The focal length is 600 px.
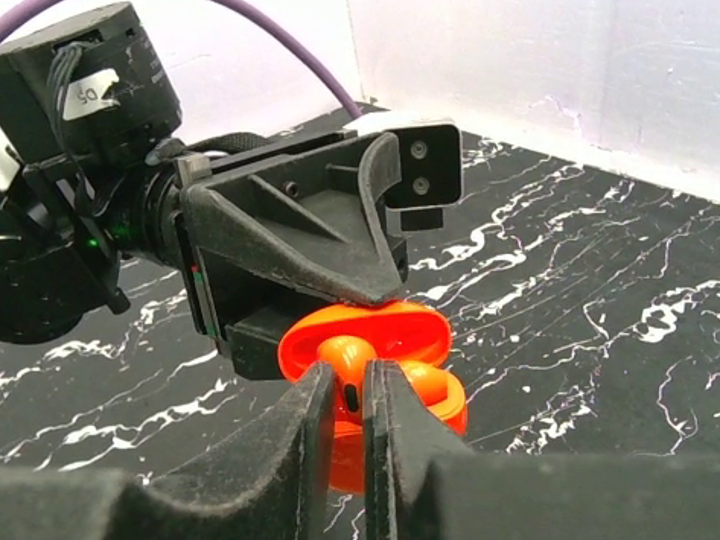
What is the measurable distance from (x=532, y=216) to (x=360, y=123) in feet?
0.980

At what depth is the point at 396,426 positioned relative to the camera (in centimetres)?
9.5

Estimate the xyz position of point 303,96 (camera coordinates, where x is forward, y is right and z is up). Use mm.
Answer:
(853, -78, 241)

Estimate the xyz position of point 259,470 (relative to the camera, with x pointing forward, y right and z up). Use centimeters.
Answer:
(7.8, -1.3, -2.6)

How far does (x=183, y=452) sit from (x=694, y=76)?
1.700 feet

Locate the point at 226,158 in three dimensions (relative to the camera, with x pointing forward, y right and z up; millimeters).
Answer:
(234, -51, 42)

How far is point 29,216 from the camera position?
27.0cm

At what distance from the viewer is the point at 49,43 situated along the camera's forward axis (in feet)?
0.783

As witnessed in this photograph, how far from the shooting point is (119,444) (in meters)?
0.383

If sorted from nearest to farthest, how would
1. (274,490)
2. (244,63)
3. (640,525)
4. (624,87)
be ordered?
(640,525) → (274,490) → (624,87) → (244,63)

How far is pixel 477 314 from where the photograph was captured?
0.438 m

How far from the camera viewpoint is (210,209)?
19.7 cm

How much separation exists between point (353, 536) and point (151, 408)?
17.9 cm

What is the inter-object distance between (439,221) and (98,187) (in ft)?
0.540

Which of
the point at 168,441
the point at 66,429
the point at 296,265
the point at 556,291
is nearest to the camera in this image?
the point at 296,265

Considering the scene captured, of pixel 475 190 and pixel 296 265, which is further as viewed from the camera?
pixel 475 190

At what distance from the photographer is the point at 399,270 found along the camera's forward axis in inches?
9.84

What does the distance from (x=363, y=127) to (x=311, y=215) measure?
0.092 meters

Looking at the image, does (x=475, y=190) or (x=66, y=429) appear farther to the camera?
(x=475, y=190)

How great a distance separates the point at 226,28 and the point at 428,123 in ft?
1.820

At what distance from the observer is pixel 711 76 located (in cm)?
51.1

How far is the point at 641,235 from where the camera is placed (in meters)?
0.491
